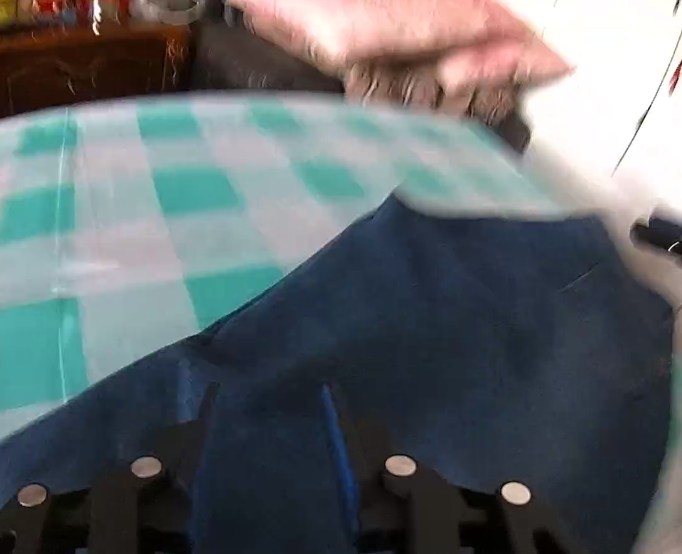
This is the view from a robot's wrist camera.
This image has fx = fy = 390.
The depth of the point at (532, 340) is 0.220 meters.
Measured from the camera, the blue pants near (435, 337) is 0.193 meters away.
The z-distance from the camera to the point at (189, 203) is 0.235 meters.
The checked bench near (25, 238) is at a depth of 0.170 meters.
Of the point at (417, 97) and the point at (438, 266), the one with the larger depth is the point at (417, 97).
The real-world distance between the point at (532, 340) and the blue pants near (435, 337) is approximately 0.078 meters.
